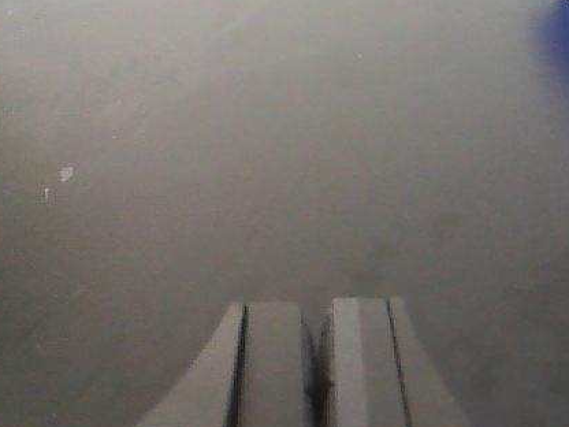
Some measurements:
How far is the point at (173, 290) from where the picture was taken, in mm? 315 millimetres
In this picture, how far from the camera is the point at (400, 208), in mm? 322 millimetres
Tell me how far into the scene the point at (73, 372) sits, measured from the camera. Answer in mm. 291 millimetres
Next, the distance between the point at (173, 290) and the point at (400, 208). Answer in mm. 114 millimetres
which of the point at (334, 93) and the point at (484, 121) does the camera see from farther away the point at (334, 93)
